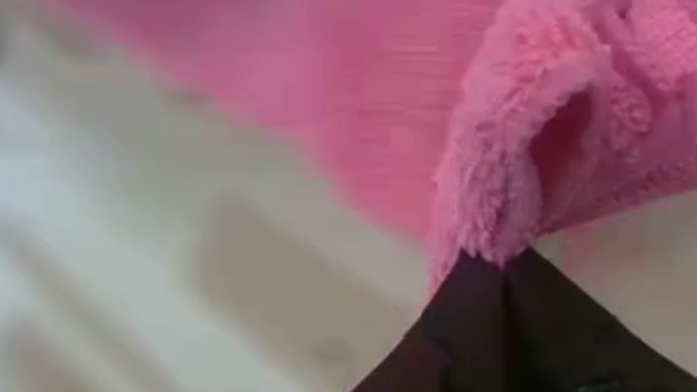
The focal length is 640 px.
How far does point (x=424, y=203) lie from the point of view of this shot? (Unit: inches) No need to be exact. 6 inches
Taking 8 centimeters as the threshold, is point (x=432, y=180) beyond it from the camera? Yes
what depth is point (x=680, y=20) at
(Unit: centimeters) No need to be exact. 12 centimeters
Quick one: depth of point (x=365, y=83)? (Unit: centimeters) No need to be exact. 17 centimeters
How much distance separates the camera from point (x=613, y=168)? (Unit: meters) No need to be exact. 0.12 meters
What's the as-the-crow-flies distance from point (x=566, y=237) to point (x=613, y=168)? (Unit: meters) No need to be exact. 0.03 meters
